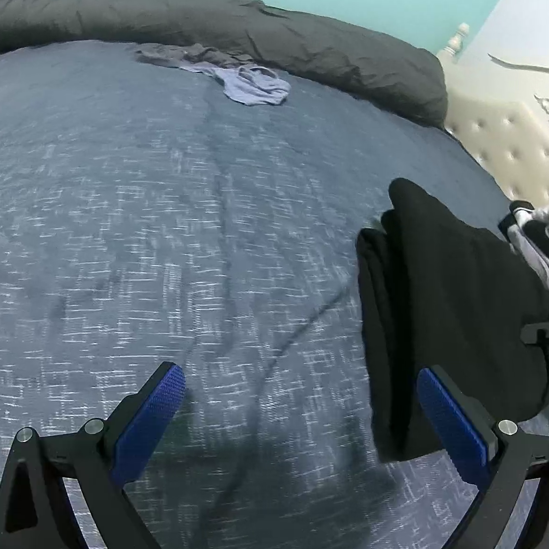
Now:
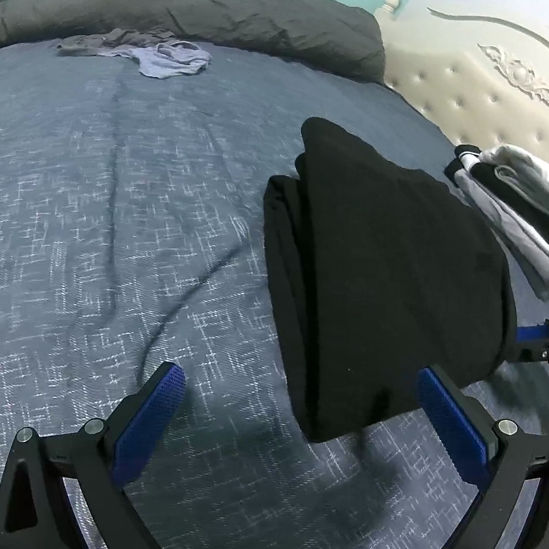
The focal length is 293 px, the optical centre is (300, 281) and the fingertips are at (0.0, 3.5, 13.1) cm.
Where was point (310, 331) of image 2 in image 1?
[399, 375]
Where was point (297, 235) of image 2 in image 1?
[390, 288]
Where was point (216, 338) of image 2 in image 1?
[322, 375]
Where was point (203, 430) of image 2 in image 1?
[305, 454]
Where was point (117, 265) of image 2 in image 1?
[233, 297]
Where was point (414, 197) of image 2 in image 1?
[483, 258]
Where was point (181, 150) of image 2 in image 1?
[281, 187]
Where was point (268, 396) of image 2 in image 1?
[360, 427]
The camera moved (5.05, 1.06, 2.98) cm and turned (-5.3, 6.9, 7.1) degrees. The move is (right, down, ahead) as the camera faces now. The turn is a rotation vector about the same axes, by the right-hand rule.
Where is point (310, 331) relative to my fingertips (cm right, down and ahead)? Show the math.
Match in image 1: (399, 375)
Lens distortion: too large to triangulate
Estimated depth ~ 18.8 cm
Right of the camera = (x - centre x) * depth / focal length = (310 - 300) * 18.8 / 293 = 0.6 cm
Down from the camera = (y - centre y) * depth / focal length = (331 - 281) * 18.8 / 293 = 3.2 cm
Offset = (right, down, depth) - fingertips = (0.6, 3.2, 18.8) - (0.0, 3.5, 13.1) = (0.6, -0.3, 5.7) cm
Would the fingertips close on that exact spot? no
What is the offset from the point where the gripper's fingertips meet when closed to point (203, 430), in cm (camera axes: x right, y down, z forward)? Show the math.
Match in image 1: (305, 454)
Lens distortion: too large to triangulate
Estimated depth ~ 13.9 cm
Right of the camera ~ -5.3 cm
Down from the camera ~ 8.2 cm
Offset = (right, down, depth) - fingertips = (-5.3, 8.2, 13.9) - (0.0, 3.5, 13.1) = (-5.3, 4.7, 0.8) cm
Would the fingertips close on that exact spot? no
